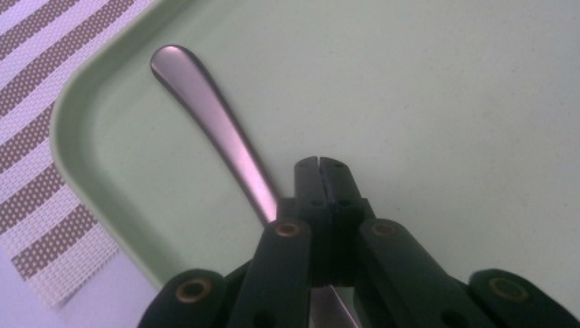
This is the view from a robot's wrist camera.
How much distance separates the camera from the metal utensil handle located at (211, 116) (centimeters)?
approximately 12.1 cm

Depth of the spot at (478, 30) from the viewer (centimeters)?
approximately 12.7 cm

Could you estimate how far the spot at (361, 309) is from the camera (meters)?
approximately 0.072 m

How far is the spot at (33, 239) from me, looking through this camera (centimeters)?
approximately 11.8 cm

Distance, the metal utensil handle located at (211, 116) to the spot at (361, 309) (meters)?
approximately 0.089 m

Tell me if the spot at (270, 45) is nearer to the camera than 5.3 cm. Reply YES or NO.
NO

